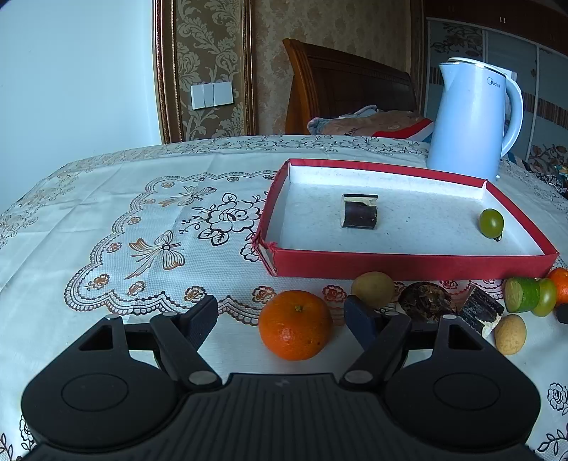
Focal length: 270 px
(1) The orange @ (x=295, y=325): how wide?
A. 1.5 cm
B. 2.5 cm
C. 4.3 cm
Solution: C. 4.3 cm
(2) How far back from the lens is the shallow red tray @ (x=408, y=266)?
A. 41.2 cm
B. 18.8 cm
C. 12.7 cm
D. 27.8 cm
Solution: B. 18.8 cm
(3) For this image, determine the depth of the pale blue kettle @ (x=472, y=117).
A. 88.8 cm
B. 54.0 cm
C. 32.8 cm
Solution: C. 32.8 cm
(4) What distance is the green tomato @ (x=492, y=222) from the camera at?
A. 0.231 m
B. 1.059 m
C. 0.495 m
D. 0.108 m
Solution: A. 0.231 m
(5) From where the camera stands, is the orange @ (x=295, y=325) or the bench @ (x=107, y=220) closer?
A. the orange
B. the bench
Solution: A. the orange
